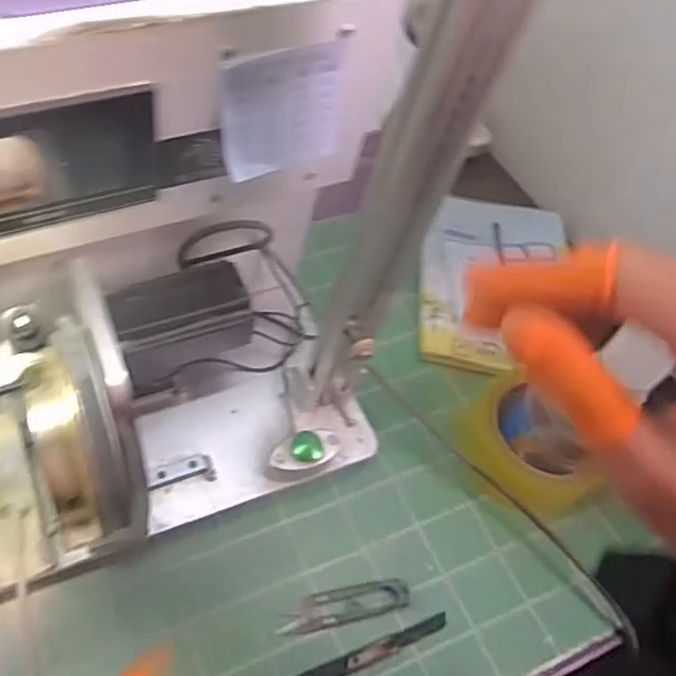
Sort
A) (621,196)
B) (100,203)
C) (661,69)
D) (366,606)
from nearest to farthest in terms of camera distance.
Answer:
(100,203), (366,606), (661,69), (621,196)

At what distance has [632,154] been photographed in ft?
2.33

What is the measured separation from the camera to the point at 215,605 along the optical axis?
0.51 metres

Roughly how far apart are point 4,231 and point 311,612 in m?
0.35

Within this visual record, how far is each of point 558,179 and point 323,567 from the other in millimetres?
485

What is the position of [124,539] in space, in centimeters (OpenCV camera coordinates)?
(-15.3, 14.0, 46.6)

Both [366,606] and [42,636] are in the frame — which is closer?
[42,636]

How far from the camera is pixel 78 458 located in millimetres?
347

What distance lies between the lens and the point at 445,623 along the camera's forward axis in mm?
528

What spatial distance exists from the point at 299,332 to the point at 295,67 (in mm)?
274

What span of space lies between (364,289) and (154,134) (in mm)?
168

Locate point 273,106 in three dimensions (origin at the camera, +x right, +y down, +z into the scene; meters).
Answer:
(-0.038, -0.133, 0.369)

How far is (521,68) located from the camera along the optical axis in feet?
2.42

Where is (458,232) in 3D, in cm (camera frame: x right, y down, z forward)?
(11.9, -11.4, 72.3)

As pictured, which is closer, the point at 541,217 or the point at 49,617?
the point at 49,617

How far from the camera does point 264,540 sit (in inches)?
20.89

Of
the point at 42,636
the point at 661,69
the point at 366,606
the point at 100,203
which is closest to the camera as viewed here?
the point at 100,203

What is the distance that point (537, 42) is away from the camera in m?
0.72

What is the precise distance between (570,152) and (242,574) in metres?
0.54

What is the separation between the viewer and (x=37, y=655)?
450mm

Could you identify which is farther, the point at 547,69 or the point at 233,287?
the point at 547,69

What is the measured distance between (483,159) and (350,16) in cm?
48.4

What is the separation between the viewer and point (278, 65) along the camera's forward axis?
13.83 inches
